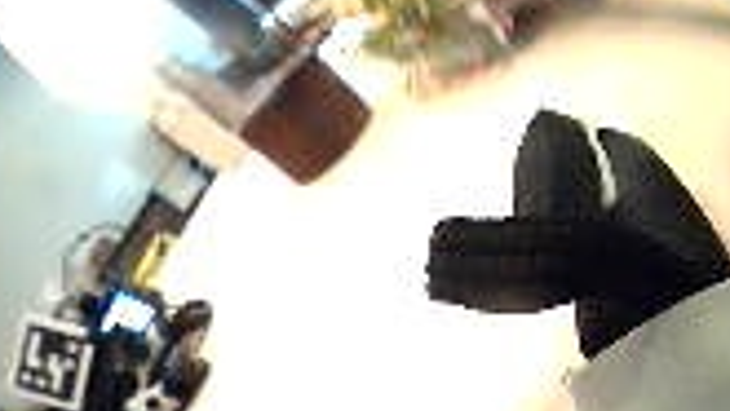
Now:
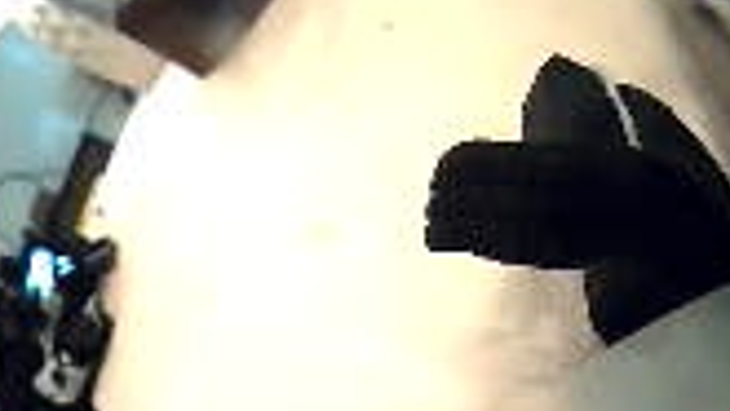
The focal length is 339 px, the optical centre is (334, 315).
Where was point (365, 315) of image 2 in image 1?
[423, 368]
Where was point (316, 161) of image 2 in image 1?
[396, 274]
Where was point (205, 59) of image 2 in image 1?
[303, 169]
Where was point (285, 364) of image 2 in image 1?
[368, 397]
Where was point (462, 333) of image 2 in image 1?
[476, 378]
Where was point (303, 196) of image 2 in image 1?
[386, 295]
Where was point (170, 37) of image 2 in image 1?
[276, 147]
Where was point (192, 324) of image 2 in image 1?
[292, 371]
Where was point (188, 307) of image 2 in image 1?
[288, 358]
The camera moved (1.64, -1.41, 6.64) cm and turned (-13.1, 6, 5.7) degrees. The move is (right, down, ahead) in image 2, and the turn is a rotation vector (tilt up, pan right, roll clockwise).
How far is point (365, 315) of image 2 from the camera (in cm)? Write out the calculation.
Match in image 1: (423, 368)
Lens distortion: small
Corrected for the turn = (423, 368) rotated by (13.1, -6, -5.7) degrees = (386, 283)
Disparity in y = 283 - 315 = -32 px
Pixels from centre = 283 - 315 = -32 px
Depth = (focal length * move down - pixels from centre * move ahead) / disparity = (339 * (-1.41) - (-32) * 6.64) / (-32) = (-477.99 - (-212.48)) / (-32) = -265.51 / (-32) = 8.3 cm
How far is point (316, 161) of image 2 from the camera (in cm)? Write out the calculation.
Match in image 1: (396, 274)
Lens distortion: too large to triangulate
Depth by eye ≈ 10.7 cm
